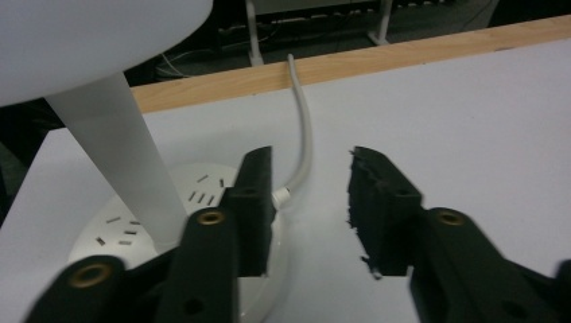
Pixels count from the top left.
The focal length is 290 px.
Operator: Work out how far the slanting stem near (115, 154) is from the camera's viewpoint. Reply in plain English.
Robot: Maybe 10.4 cm.
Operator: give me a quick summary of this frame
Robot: A black two-fingered gripper is over a white tabletop, next to a white round-based stand with slots in its base and a pale cable running off it.
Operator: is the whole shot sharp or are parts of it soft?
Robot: Parts are soft, especially the closest bits at the bottom edge.
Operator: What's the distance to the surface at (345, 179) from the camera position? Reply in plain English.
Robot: Depth: 22.2 cm.
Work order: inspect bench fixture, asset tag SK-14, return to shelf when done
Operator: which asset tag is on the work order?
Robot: SK-14
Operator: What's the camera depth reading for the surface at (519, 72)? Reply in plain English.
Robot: Maybe 31.5 cm.
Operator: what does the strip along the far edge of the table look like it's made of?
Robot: light-coloured wood
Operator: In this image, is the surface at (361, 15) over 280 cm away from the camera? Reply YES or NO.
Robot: NO
